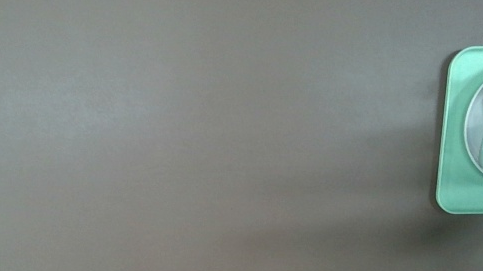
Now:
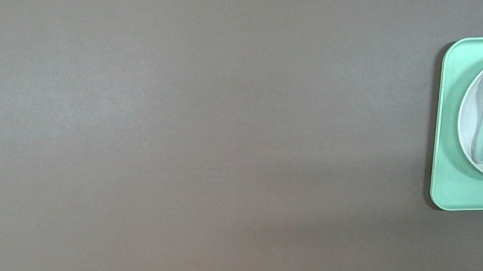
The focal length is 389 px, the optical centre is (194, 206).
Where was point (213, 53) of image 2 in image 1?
[226, 58]
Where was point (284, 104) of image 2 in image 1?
[294, 108]
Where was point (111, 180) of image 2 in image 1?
[124, 180]
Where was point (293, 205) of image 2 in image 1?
[302, 207]
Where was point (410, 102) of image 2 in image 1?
[417, 108]
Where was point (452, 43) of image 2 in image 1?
[458, 51]
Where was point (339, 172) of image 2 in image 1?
[347, 175]
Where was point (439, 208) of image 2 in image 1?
[445, 212]
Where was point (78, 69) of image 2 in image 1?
[94, 72]
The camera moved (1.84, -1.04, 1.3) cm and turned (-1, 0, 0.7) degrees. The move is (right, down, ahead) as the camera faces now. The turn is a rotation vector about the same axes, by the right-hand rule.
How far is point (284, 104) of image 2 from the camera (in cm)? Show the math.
In image 1: (294, 108)
Lens distortion: small
Without the rotation = (294, 108) rotated by (1, 0, -0.7) degrees = (293, 100)
Shift in x = 293 − 284 = 9 px, too small to triangulate
Estimated depth ≈ 60.7 cm
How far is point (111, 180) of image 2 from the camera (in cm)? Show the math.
In image 1: (124, 180)
Lens distortion: small
Without the rotation = (124, 180) rotated by (1, 0, -0.7) degrees = (124, 174)
Shift in x = 124 − 111 = 13 px
Pixels from centre = 124 − 194 = -70 px
Depth = (focal length × move right − pixels from centre × move ahead) / shift = (389 × 1.84 − (-70) × 1.3) / 13 = (715.76 − (-91)) / 13 = 806.76 / 13 = 62.1 cm
